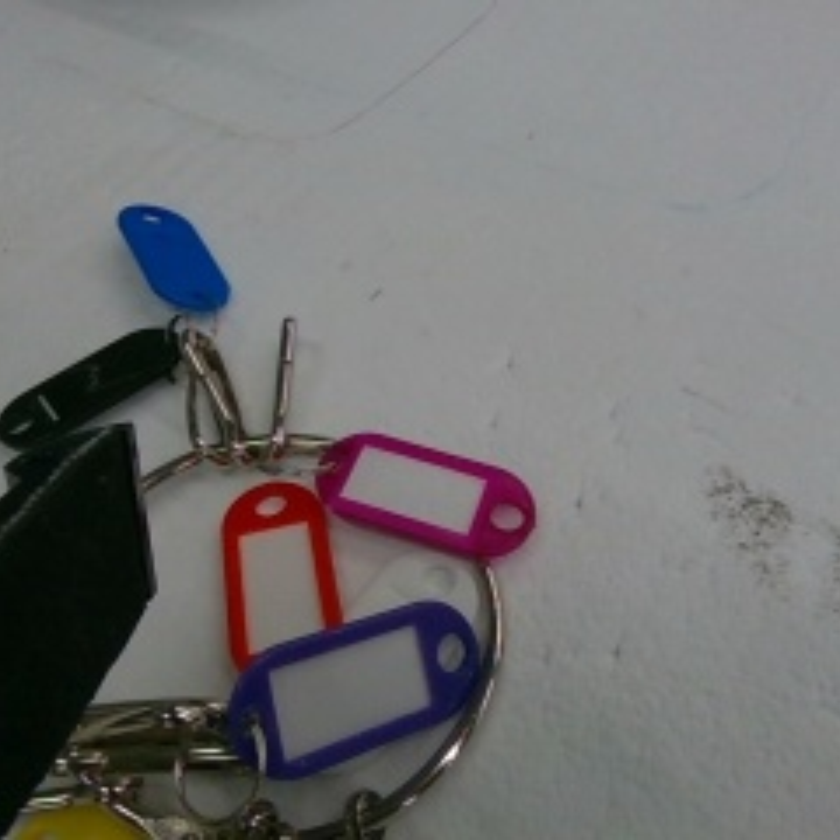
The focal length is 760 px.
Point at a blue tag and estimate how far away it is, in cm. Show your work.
Position in the image: (183, 271)
Edges: (144, 273), (202, 242)
Apparent size = sqrt((202 - 144)**2 + (273 - 242)**2) = 66 px
Real size ~ 1.8 cm
Distance = focal length * real size / apparent size = 760 * 1.8 / 66 = 20.7 cm
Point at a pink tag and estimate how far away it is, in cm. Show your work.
Position in the image: (404, 488)
Edges: (324, 464), (535, 528)
Apparent size = sqrt((535 - 324)**2 + (528 - 464)**2) = 220 px
Real size ~ 4.8 cm
Distance = focal length * real size / apparent size = 760 * 4.8 / 220 = 16.6 cm
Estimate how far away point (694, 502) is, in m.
0.167
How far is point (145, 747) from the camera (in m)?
0.127
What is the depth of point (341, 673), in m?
0.130
